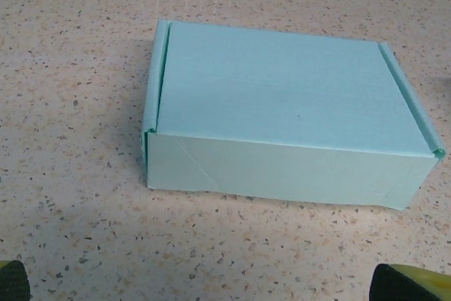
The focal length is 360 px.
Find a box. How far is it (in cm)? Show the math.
Location: (255, 111)
Opposite edges: (145, 102), (435, 130)
Apparent size = sqrt((435 - 145)^2 + (130 - 102)^2) = 291 px
True size ≈ 15.3 cm
Distance = focal length * true size / apparent size = 360 * 15.3 / 291 = 18.9 cm
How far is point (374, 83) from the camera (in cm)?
20.9
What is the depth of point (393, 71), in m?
0.219
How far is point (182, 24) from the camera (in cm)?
22.9
